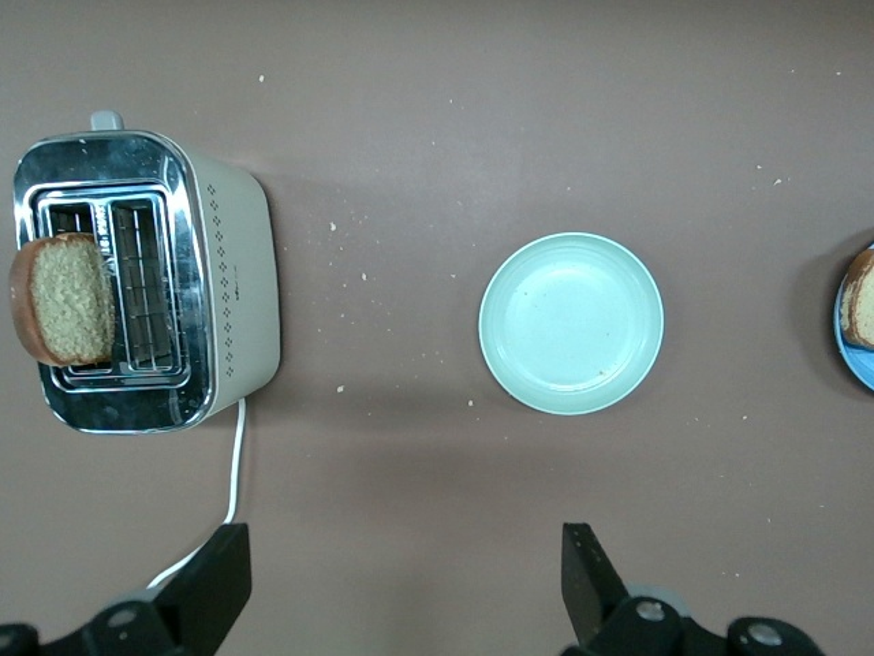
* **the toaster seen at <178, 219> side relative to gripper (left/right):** left
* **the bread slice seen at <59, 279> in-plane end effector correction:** left: 28.7 cm; up: 8.3 cm
